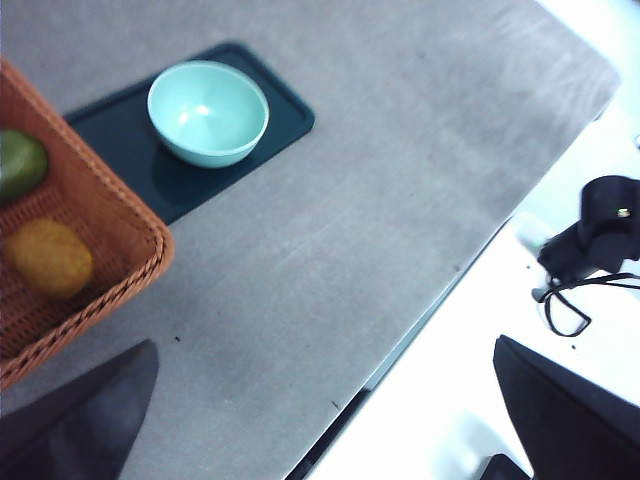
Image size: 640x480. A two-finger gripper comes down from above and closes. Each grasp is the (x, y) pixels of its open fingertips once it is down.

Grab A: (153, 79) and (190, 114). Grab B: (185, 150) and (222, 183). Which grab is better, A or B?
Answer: A

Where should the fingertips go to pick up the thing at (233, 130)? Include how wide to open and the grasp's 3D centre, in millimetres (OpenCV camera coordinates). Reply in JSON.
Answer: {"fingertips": [[203, 146], [204, 188]], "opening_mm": 55, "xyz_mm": [-131, -78, 482]}

